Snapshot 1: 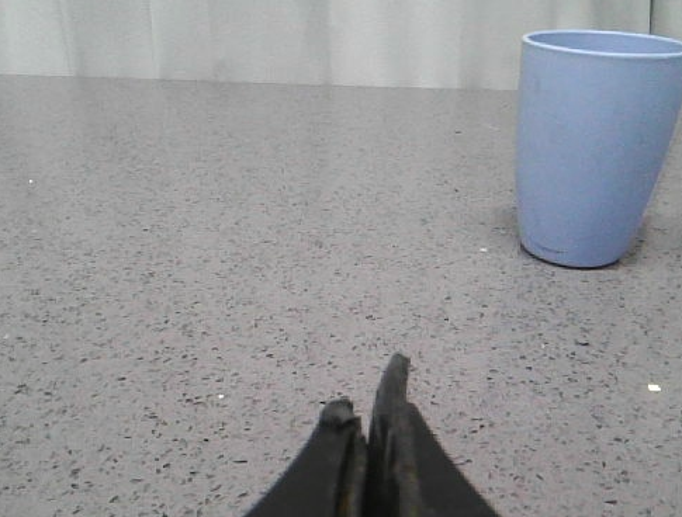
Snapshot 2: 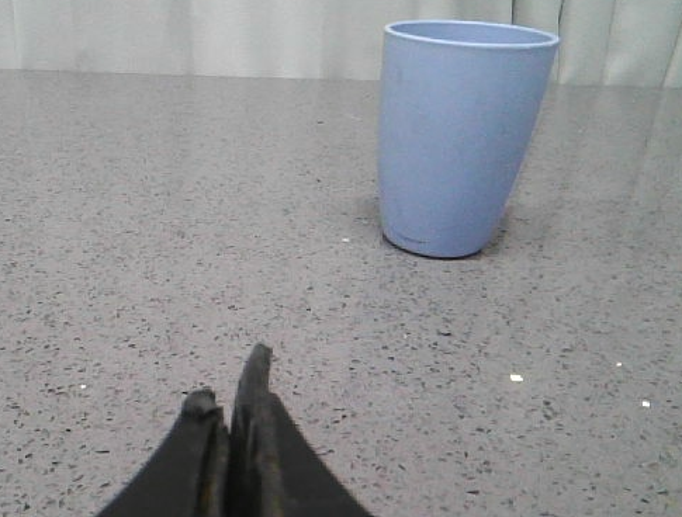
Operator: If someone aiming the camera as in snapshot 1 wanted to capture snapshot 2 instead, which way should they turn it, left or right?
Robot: right
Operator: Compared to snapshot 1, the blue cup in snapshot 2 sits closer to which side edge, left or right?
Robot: left
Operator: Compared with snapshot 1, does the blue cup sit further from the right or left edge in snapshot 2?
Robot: right
